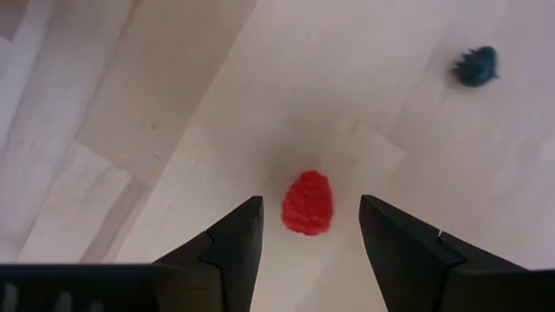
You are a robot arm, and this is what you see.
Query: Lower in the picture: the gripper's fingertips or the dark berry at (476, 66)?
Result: The gripper's fingertips
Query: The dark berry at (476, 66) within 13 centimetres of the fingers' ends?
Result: Yes
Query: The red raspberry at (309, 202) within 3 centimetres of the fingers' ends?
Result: Yes
